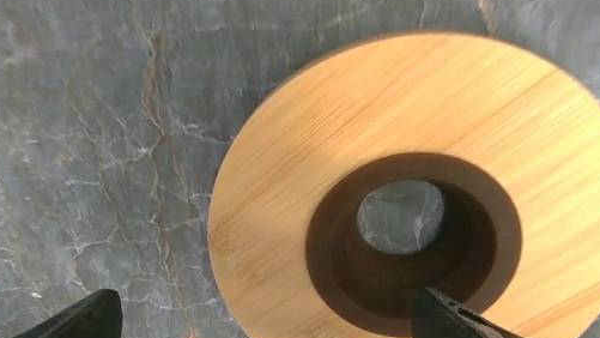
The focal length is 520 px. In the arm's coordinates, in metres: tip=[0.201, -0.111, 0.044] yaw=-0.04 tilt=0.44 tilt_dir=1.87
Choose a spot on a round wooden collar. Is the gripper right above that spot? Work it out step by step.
Round wooden collar: at (447, 110)
Going straight down, the gripper lands at: (269, 276)
Gap right in the picture ≈ 0.045 m
Gap up in the picture ≈ 0.052 m
Picture right, in the arm's axes = (cos(yaw), sin(yaw)) = (cos(-0.04), sin(-0.04)) = (0.999, -0.040)
Picture up, in the arm's axes = (-sin(yaw), cos(yaw)) = (0.040, 0.999)
Move = gap right × picture right + gap up × picture up = 0.045 × (0.999, -0.040) + 0.052 × (0.040, 0.999) = (0.047, 0.050) m
Target = tip + move = (0.201, -0.111) + (0.047, 0.050) = (0.248, -0.061) m
Distance to move = √(0.047² + 0.050²) = 0.069 m
Lined up (within 0.02 m)? 0.069 ≥ 0.02, so no
